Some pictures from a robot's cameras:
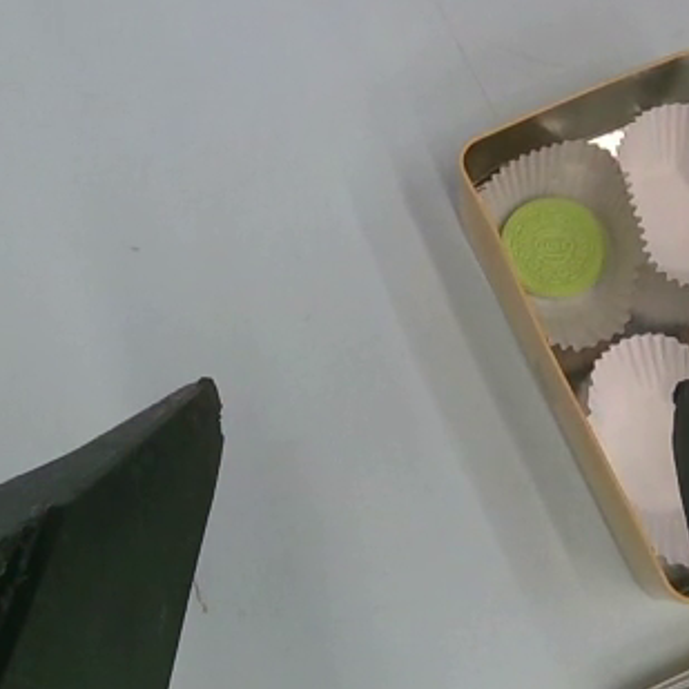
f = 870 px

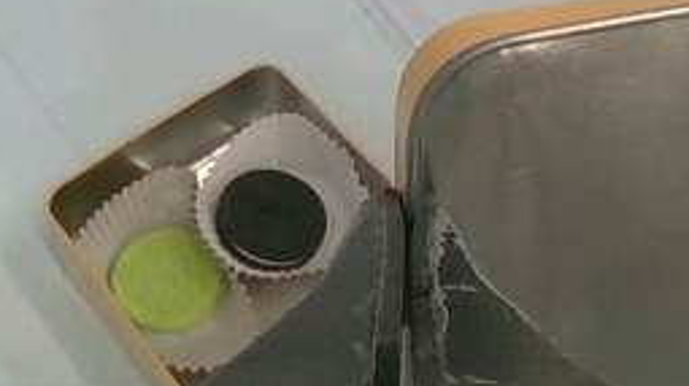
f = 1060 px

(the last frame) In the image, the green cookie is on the left.
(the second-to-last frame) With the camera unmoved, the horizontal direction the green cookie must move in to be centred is left.
